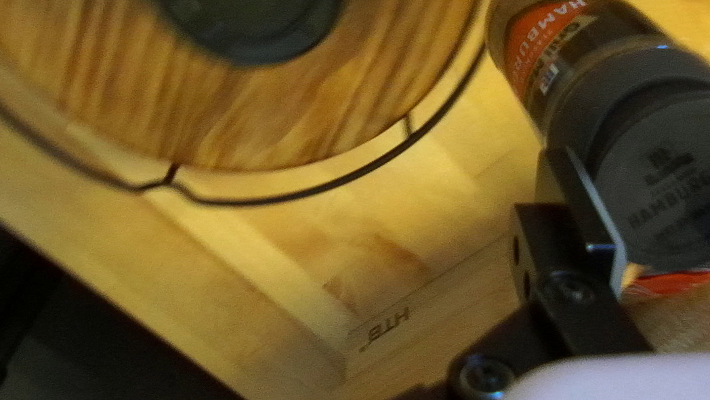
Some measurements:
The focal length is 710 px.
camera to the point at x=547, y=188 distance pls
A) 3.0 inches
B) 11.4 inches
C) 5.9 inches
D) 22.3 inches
C
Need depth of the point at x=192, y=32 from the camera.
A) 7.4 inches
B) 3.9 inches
A
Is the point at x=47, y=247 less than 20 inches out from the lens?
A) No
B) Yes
B
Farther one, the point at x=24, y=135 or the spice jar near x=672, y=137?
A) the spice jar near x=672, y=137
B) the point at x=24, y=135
B
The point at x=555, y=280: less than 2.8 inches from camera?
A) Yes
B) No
B
